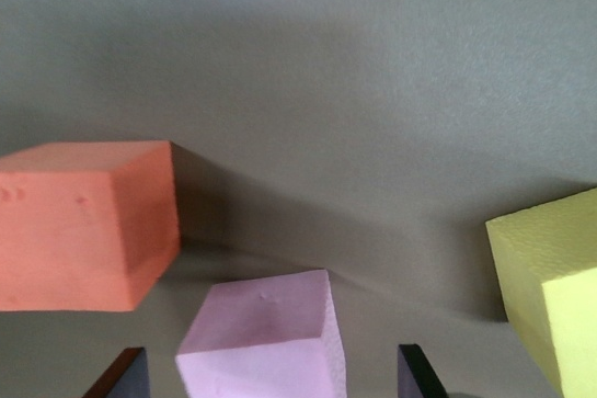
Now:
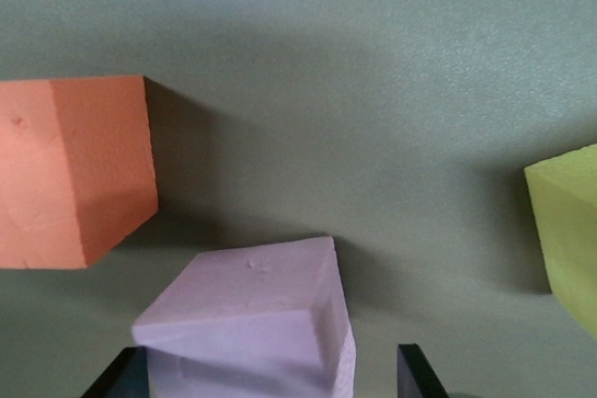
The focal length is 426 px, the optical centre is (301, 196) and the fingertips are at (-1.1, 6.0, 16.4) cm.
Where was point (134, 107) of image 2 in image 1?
[163, 170]
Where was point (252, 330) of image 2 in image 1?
[274, 355]
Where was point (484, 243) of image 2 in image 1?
[452, 281]
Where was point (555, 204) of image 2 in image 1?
[506, 258]
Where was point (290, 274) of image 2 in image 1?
[299, 306]
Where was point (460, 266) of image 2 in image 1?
[432, 299]
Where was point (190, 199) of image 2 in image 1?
[206, 239]
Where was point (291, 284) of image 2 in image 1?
[301, 315]
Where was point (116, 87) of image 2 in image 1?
[150, 156]
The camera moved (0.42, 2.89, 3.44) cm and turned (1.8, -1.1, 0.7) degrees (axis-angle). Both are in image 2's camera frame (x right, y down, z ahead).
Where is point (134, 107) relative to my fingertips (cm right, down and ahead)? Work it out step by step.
In image 1: (163, 170)
Lens distortion: small
With the camera's turn undone = (163, 170) rotated by (-1.8, 1.1, -0.7) degrees = (172, 185)
Parallax in y = 185 − 107 = 78 px
Pixels from centre = 185 − 196 = -11 px
Depth = (focal length × move down − pixels from centre × move ahead) ÷ parallax = (426 × 2.89 − (-11) × 3.44) ÷ 78 = (1231.14 − (-37.84)) ÷ 78 = 1268.98 ÷ 78 = 16.3 cm
Right of the camera = (x − centre x) × depth ÷ focal length = (134 − 301) × 16.3 ÷ 426 = -6.4 cm
Down from the camera = (y − centre y) × depth ÷ focal length = (107 − 196) × 16.3 ÷ 426 = -3.4 cm
Offset = (right, down, depth) − fingertips = (-6.4, -3.4, 16.3) − (-1.1, 6.0, 16.4) = (-5.3, -9.4, -0.1) cm
Would the fingertips close on that exact spot? no
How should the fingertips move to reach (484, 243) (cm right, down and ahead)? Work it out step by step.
In image 1: (452, 281)
Lens distortion: small
With the camera's turn undone = (452, 281) rotated by (-1.8, 1.1, -0.7) degrees = (463, 294)
Parallax in y = 294 − 243 = 51 px
Pixels from centre = 294 − 196 = 98 px
Depth = (focal length × move down − pixels from centre × move ahead) ÷ parallax = (426 × 2.89 − 98 × 3.44) ÷ 51 = (1231.14 − 337.12) ÷ 51 = 894.02 ÷ 51 = 17.5 cm
Right of the camera = (x − centre x) × depth ÷ focal length = (484 − 301) × 17.5 ÷ 426 = 7.5 cm
Down from the camera = (y − centre y) × depth ÷ focal length = (243 − 196) × 17.5 ÷ 426 = 1.9 cm
Offset = (right, down, depth) − fingertips = (7.5, 1.9, 17.5) − (-1.1, 6.0, 16.4) = (8.6, -4.1, 1.1) cm
Would the fingertips close on that exact spot? no
